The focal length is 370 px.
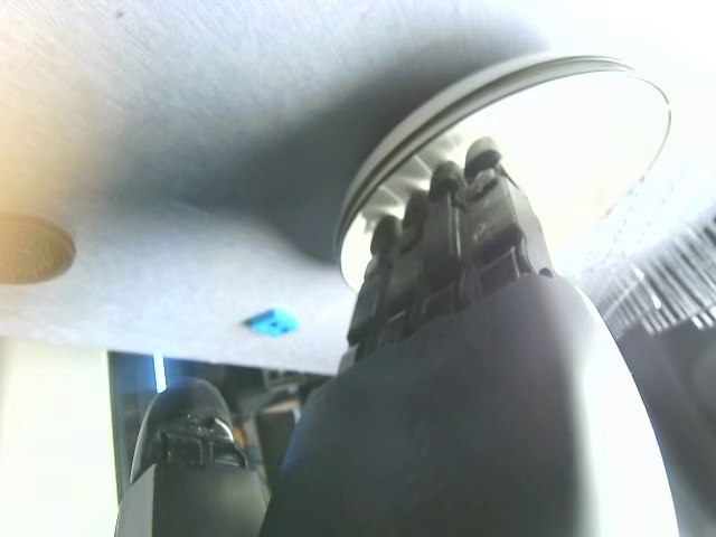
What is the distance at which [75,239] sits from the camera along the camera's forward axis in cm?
16.4

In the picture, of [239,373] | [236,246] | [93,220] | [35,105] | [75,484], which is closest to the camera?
[35,105]

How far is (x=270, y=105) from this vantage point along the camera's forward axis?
139 millimetres

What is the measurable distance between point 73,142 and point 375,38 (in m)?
0.11

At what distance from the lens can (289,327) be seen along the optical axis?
322 mm

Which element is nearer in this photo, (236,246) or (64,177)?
(64,177)

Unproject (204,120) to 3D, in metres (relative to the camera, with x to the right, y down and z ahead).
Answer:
(-0.066, -0.061, 0.135)

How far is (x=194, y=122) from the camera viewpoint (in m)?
0.14

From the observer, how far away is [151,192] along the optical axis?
0.511ft

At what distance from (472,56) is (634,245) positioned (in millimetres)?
450

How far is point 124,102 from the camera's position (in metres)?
0.12

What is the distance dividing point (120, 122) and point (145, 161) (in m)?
0.02

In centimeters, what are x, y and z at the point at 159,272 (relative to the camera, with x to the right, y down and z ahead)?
(-12.5, -0.7, 20.6)

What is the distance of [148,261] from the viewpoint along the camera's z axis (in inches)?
7.65

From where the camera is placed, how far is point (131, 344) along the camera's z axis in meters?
0.27

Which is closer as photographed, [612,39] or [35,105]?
[35,105]

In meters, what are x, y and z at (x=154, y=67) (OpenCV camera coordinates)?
(-0.071, -0.068, 0.114)

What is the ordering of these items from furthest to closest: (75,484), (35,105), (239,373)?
(239,373)
(75,484)
(35,105)

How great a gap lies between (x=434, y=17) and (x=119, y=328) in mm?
256

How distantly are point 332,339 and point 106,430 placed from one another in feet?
0.99

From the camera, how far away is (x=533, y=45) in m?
0.16

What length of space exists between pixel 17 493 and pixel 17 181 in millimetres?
398

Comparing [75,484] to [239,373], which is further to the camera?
[239,373]
